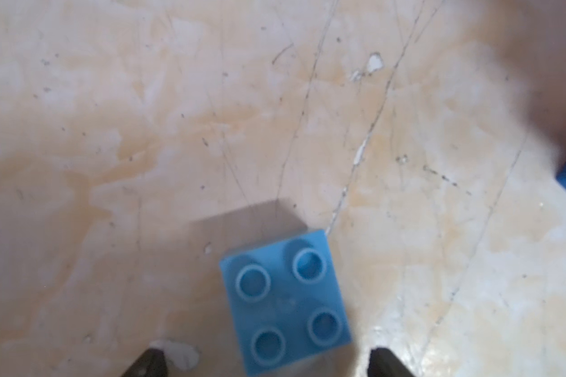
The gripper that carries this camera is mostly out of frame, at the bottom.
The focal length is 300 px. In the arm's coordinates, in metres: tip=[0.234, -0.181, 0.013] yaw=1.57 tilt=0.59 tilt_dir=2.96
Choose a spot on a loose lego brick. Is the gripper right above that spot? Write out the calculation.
Loose lego brick: at (285, 303)
Spot straight below the gripper: (265, 365)
Gap right in the picture ≈ 0.004 m
Gap up in the picture ≈ 0.021 m
Picture right, in the arm's axes = (cos(yaw), sin(yaw)) = (cos(1.57), sin(1.57)) = (0.001, 1.000)
Picture up, in the arm's axes = (-sin(yaw), cos(yaw)) = (-1.000, 0.001)
Move = gap right * picture right + gap up * picture up = 0.004 * (0.001, 1.000) + 0.021 * (-1.000, 0.001) = (-0.021, 0.004) m
New position = tip + move = (0.234, -0.181) + (-0.021, 0.004) = (0.213, -0.177) m
Length of the move = sqrt((-0.021)^2 + 0.004^2) = 0.021 m
Lined up (within 0.02 m)? 0.021 >= 0.02, so no
